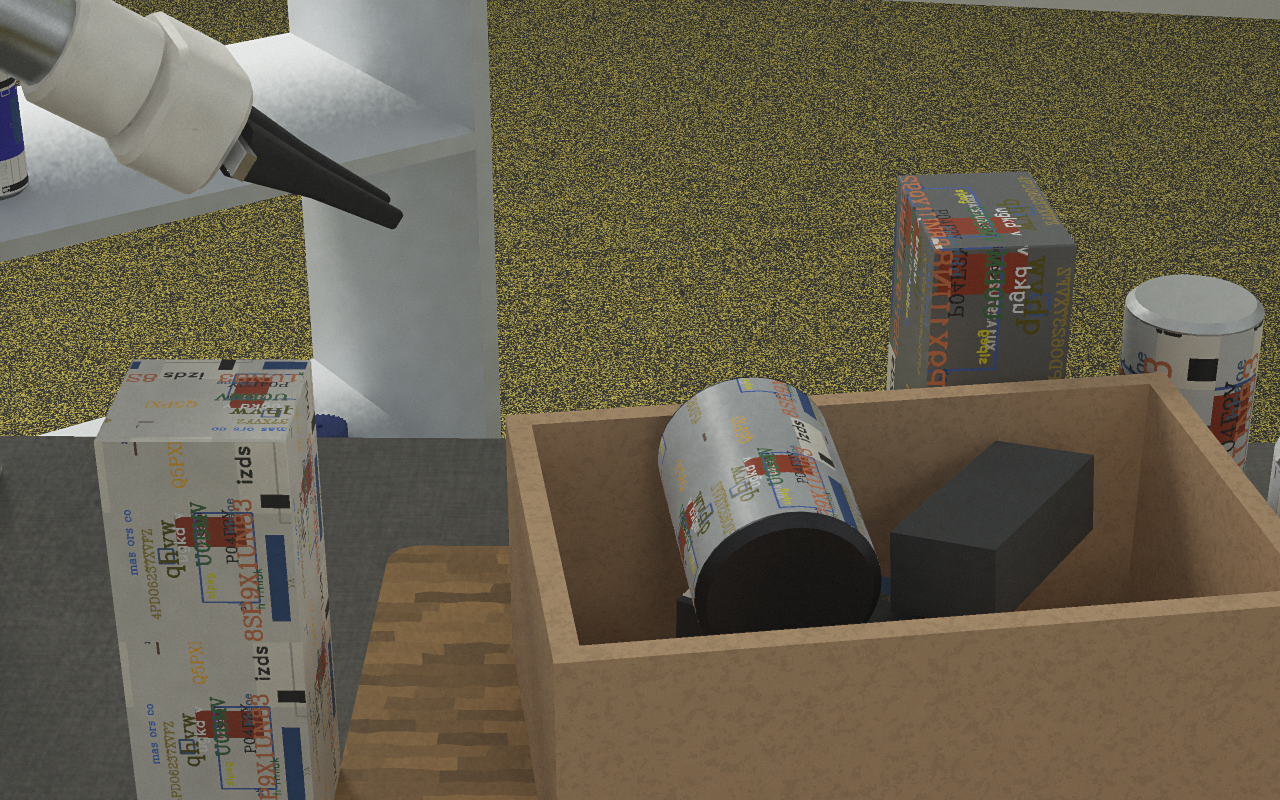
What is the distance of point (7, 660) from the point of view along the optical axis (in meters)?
1.057

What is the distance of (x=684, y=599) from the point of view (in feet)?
3.118

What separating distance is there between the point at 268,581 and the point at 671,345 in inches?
83.95

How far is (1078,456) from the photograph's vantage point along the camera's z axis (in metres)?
0.997

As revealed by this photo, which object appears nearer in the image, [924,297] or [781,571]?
[781,571]

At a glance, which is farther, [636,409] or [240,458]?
[636,409]

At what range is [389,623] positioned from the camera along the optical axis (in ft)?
3.552

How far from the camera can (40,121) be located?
182.7 centimetres

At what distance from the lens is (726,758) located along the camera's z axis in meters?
0.863

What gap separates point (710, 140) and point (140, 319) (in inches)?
40.51

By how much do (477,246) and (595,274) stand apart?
1.340 meters

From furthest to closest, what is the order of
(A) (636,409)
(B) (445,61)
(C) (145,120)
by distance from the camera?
(B) (445,61) → (A) (636,409) → (C) (145,120)

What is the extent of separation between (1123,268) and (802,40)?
1.098 m

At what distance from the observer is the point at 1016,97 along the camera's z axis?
3843 millimetres

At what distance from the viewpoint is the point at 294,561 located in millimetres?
855

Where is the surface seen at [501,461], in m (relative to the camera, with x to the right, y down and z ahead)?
(-0.074, 0.033, 1.229)

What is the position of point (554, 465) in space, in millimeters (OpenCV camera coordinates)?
(-38, 29, 1013)
